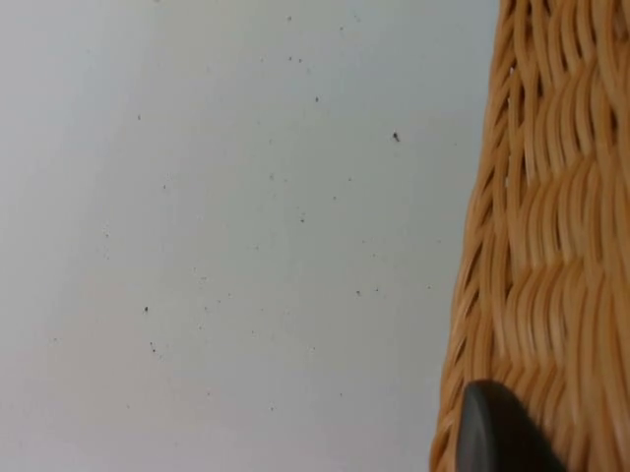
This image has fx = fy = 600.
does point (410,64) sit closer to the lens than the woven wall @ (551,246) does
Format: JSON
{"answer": false}
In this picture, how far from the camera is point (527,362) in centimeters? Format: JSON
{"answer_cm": 11.8}
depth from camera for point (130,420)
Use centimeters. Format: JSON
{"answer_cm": 21.1}
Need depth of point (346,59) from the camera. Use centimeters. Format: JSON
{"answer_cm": 28.3}
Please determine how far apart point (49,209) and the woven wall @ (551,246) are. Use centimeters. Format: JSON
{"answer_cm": 16.9}
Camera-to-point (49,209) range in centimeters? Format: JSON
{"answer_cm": 21.4}
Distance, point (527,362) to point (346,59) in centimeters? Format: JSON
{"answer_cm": 20.0}
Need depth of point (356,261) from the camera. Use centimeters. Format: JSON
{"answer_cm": 26.2}
